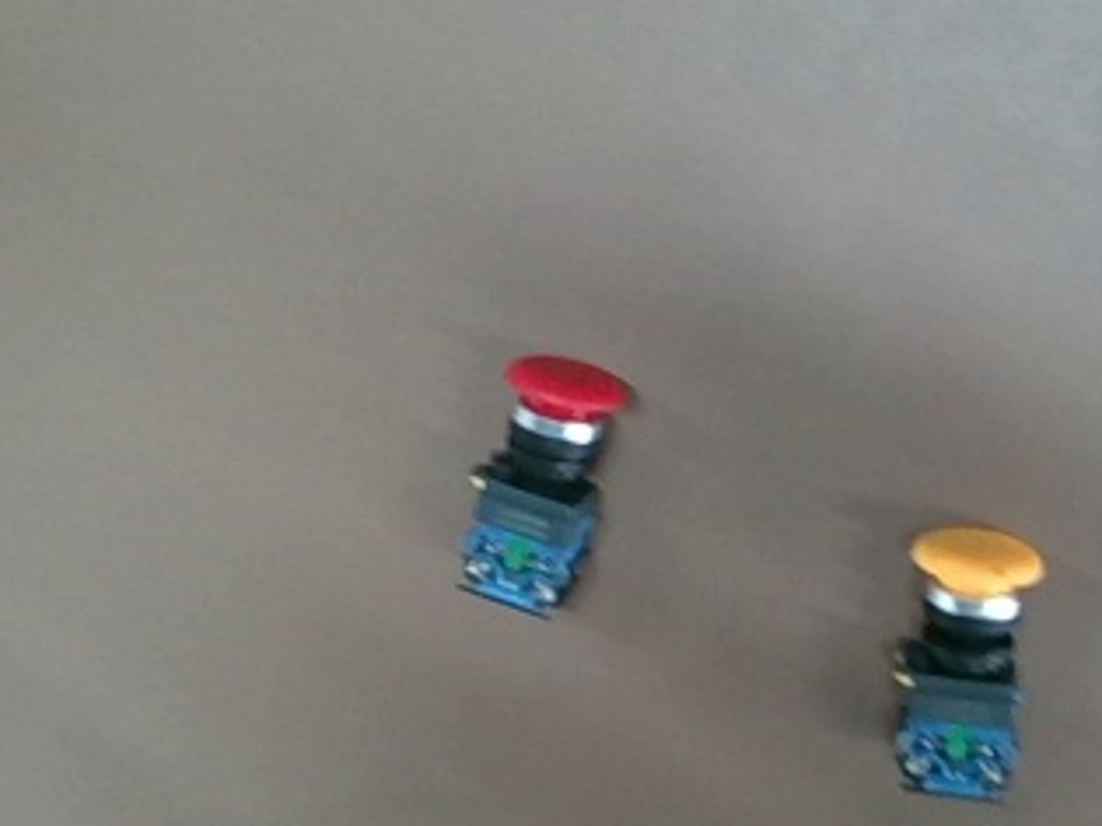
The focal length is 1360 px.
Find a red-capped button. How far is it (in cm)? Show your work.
Pixel: (568, 390)
Endpoints: (507, 379), (628, 399)
Apparent size = √((628 − 507)² + (399 − 379)²) = 123 px
True size ≈ 3.8 cm
Distance from the camera = focal length × true size ÷ apparent size = 1360 × 3.8 ÷ 123 = 42.0 cm
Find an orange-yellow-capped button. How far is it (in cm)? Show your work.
Pixel: (977, 565)
Endpoints: (914, 563), (1044, 563)
Apparent size = 1044 − 914 = 130 px
True size ≈ 3.9 cm
Distance from the camera = focal length × true size ÷ apparent size = 1360 × 3.9 ÷ 130 = 40.8 cm
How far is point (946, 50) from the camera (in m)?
0.404
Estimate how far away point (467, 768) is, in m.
0.481
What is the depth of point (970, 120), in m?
0.407
